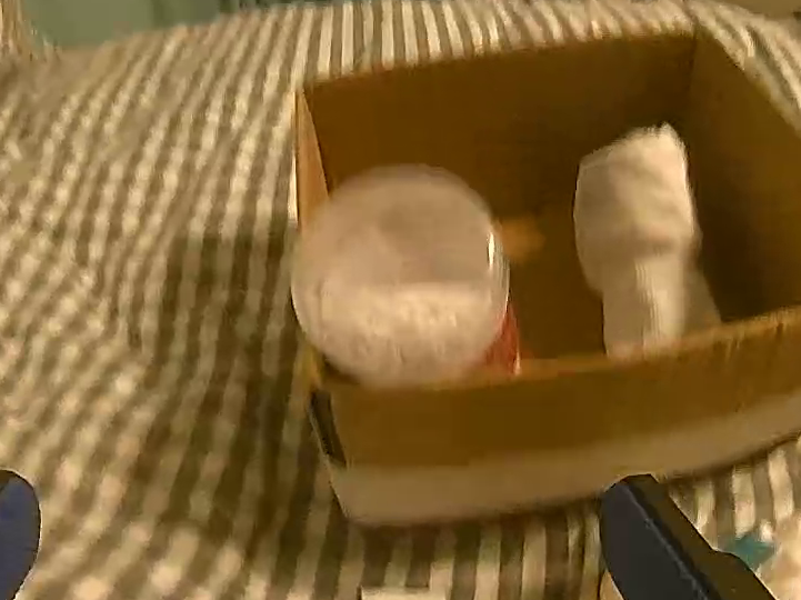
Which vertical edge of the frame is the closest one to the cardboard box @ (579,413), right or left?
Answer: right
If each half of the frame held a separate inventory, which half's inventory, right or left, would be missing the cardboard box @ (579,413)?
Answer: left
